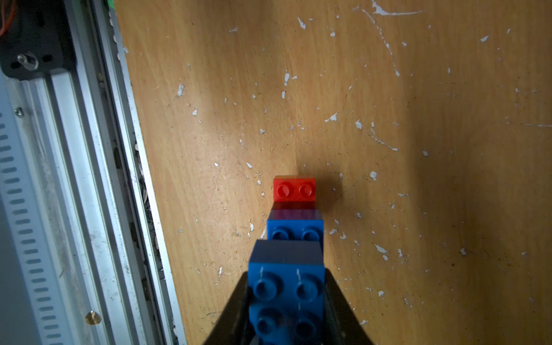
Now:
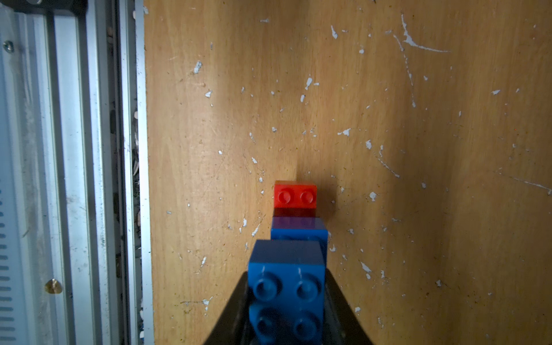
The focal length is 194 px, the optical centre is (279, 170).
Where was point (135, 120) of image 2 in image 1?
[137, 152]
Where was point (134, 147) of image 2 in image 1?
[141, 177]
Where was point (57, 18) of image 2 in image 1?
[54, 77]
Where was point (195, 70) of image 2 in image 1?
[179, 93]
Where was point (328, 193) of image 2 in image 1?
[328, 182]
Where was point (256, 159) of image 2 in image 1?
[251, 163]
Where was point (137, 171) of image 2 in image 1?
[147, 198]
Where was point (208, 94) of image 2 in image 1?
[194, 112]
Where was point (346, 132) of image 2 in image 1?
[333, 117]
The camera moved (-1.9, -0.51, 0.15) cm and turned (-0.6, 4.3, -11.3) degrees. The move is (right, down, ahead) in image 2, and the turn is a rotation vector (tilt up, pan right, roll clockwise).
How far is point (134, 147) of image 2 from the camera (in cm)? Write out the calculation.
Same point in image 1: (141, 177)
Lens distortion: small
Without the rotation = (141, 177) rotated by (0.6, -4.3, 11.3) degrees = (119, 145)
Disparity in x = 119 − 134 = -15 px
Pixels from centre = 119 − 279 = -160 px
Depth = (focal length × move right − pixels from centre × move ahead) / disparity = (194 × (-1.9) − (-160) × 0.15) / (-15) = (-368.6 − (-24)) / (-15) = -344.6 / (-15) = 23.0 cm
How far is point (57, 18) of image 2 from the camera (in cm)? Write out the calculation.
Same point in image 1: (54, 77)
Lens distortion: small, but non-square pixels can throw off triangulation
Depth by eye ≈ 18.5 cm
